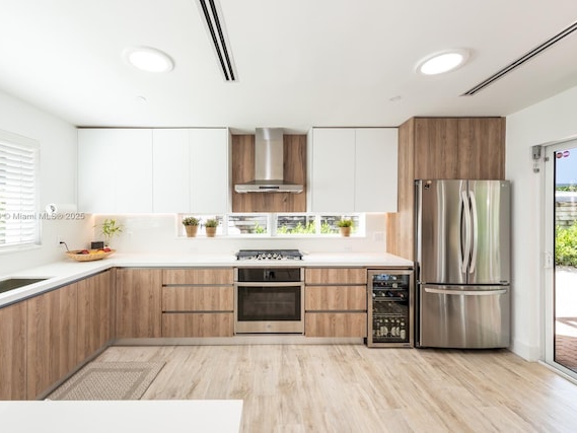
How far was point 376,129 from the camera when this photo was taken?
3459mm

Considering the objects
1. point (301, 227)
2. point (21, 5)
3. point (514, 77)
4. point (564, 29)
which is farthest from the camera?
point (301, 227)

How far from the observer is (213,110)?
285 centimetres

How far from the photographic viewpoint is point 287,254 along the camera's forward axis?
352cm

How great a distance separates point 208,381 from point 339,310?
1.48m

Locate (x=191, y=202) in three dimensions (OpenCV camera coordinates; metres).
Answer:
(-1.16, -0.17, 3.40)

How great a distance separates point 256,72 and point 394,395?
2714 millimetres

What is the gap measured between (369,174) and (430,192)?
2.30 feet

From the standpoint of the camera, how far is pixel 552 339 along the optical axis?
2832 millimetres

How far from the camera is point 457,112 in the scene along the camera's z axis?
9.85ft

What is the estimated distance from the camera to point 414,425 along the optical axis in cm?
204

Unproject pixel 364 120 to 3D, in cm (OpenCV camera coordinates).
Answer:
(83, -106, 323)

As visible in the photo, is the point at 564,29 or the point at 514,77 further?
the point at 514,77

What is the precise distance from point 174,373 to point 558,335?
360 cm

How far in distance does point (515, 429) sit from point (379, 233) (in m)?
2.23

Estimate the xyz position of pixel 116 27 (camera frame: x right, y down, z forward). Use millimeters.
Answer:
(-957, -1046, 1577)

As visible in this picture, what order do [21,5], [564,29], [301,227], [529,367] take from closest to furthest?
[21,5] → [564,29] → [529,367] → [301,227]

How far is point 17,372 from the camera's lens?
1884 millimetres

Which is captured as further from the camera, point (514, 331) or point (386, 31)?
point (514, 331)

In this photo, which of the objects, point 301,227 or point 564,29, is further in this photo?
point 301,227

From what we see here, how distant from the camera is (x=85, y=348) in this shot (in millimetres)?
2577

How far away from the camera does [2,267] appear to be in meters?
2.37

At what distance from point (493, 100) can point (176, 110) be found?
298 cm
